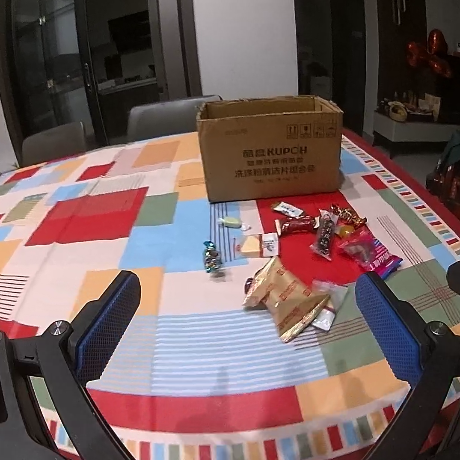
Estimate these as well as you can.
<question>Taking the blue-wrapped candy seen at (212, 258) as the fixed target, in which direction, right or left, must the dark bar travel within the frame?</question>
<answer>left</answer>
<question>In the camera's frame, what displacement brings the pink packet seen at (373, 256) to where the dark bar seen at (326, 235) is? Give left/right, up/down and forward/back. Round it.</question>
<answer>5 cm to the left, 2 cm up, 5 cm forward</answer>
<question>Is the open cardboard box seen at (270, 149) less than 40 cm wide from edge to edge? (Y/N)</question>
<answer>Y</answer>
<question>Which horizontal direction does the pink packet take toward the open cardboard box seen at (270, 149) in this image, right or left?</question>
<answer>left</answer>
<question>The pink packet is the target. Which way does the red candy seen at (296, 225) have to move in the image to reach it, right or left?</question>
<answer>right</answer>
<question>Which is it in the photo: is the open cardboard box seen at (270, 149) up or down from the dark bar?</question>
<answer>up</answer>
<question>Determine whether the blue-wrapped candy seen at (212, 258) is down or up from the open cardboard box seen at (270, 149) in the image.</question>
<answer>down</answer>
